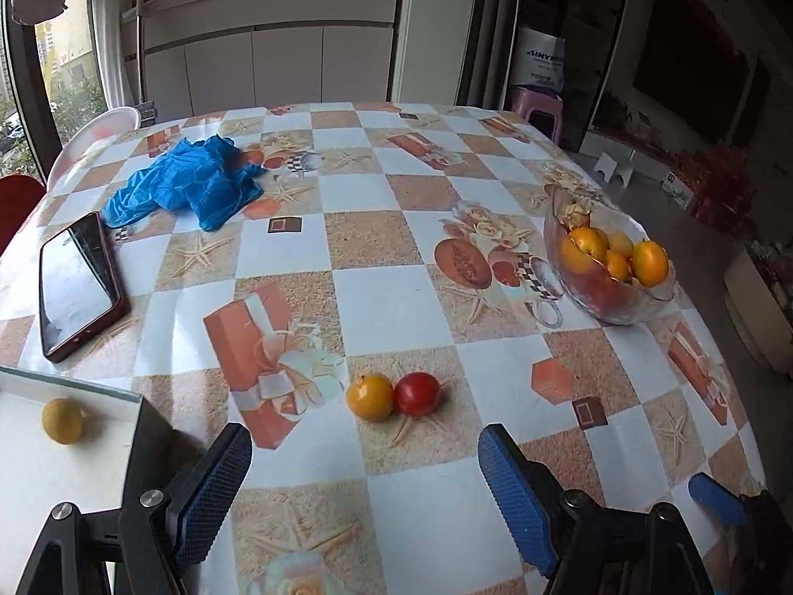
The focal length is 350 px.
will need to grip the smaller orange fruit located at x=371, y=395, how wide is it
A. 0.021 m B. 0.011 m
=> A
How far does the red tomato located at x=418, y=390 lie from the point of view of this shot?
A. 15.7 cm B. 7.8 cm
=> A
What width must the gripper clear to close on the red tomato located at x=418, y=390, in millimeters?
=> 22 mm.
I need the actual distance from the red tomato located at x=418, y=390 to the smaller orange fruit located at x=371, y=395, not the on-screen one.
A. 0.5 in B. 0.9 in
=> B
